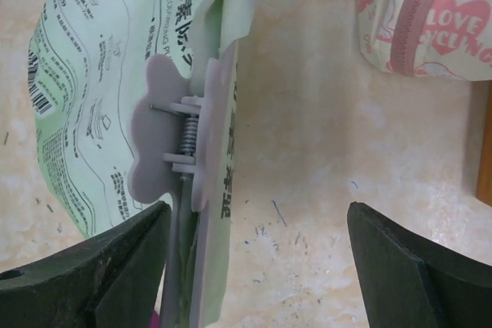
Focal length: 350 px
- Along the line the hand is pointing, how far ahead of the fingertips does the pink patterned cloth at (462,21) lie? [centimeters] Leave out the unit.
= 8.5
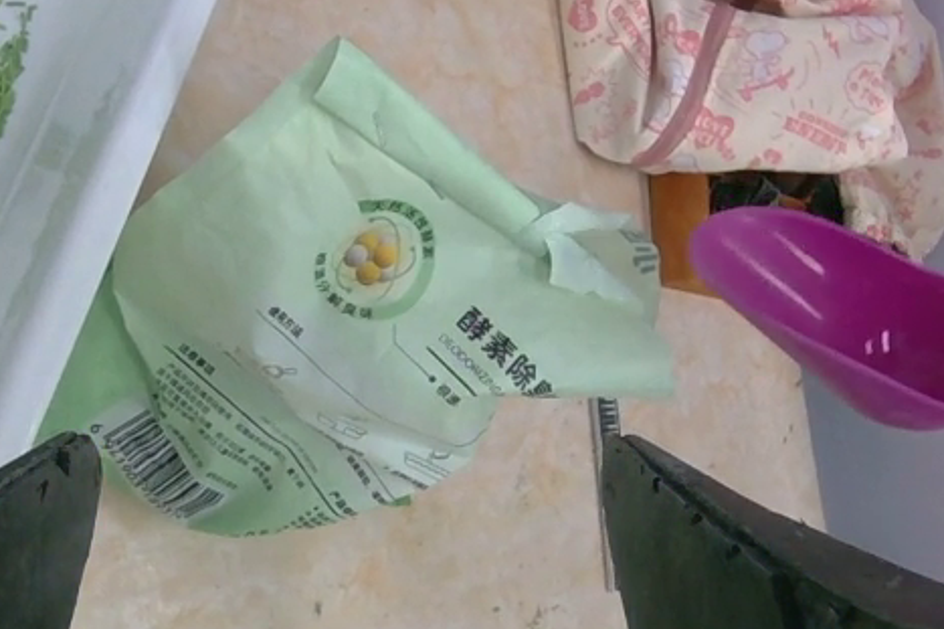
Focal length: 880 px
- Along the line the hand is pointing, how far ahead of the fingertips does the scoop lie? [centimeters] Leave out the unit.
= 11.7
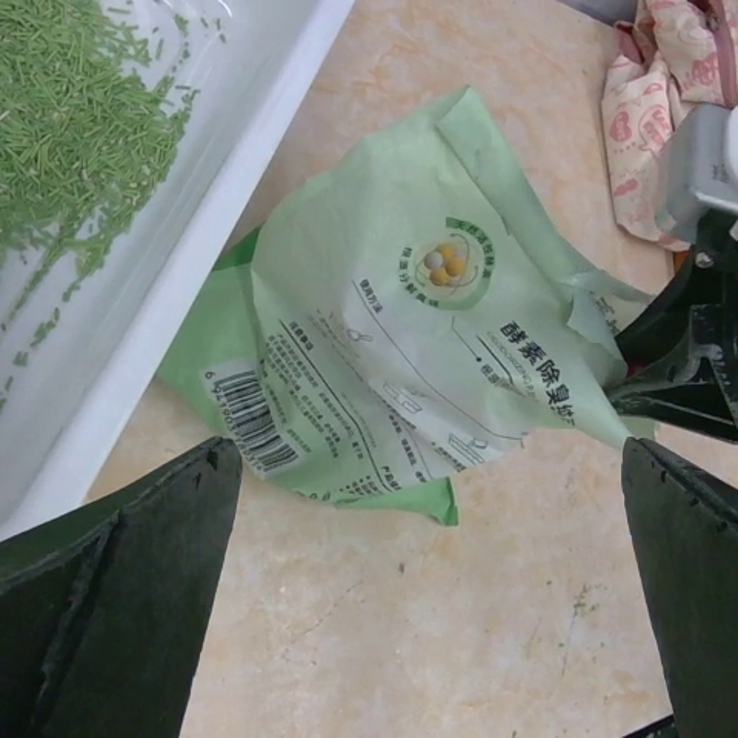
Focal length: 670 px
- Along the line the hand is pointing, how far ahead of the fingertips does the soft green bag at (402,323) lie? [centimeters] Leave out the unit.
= 13.2
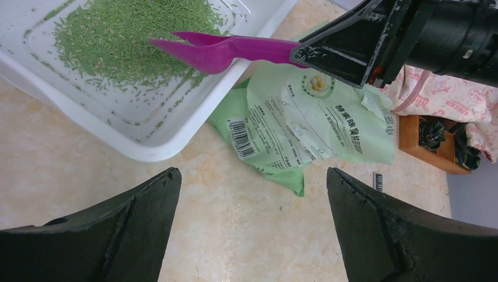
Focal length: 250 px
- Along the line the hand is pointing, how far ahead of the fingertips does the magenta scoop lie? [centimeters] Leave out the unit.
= 18.4
